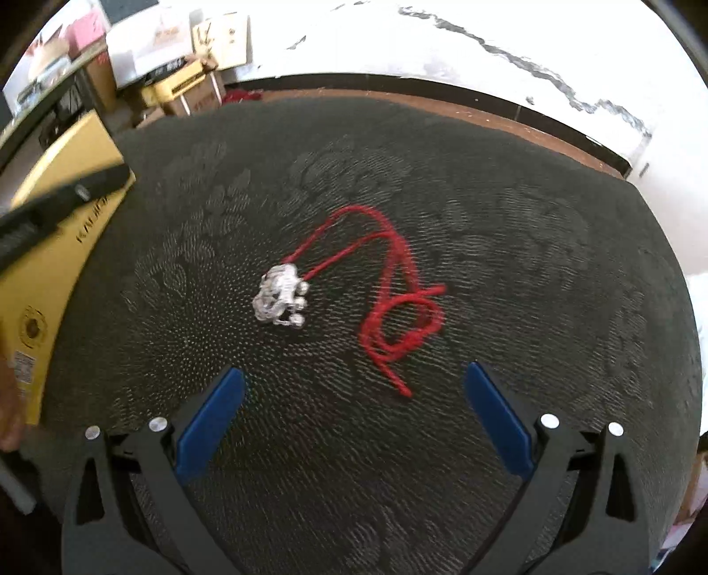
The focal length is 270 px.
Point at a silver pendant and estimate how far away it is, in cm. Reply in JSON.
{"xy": [281, 296], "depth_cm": 13.6}
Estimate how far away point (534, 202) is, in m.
0.177
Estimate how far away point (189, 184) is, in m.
0.202
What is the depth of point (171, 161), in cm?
22.9
